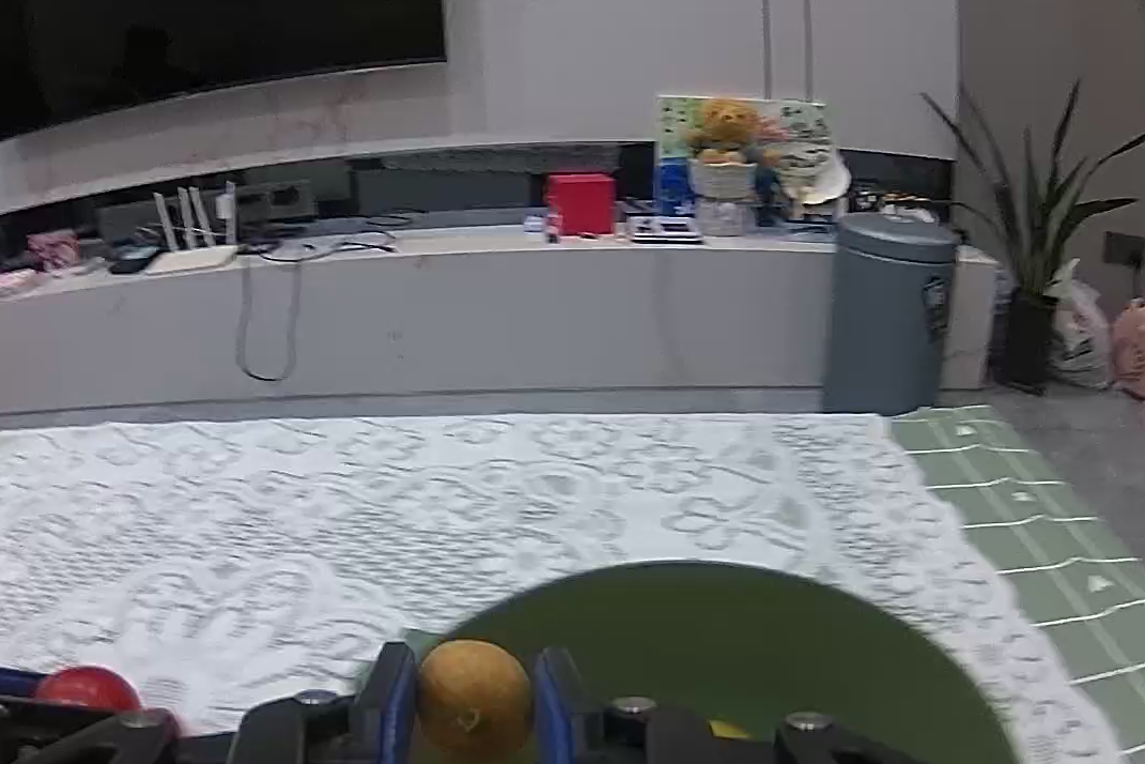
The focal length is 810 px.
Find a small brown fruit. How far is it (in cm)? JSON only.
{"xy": [475, 690], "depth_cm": 13.8}
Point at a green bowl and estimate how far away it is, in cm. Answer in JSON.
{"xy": [747, 646], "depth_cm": 28.3}
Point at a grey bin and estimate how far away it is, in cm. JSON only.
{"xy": [891, 304], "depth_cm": 128.8}
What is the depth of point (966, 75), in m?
1.454
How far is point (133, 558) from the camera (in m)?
0.463
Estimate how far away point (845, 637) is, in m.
0.262
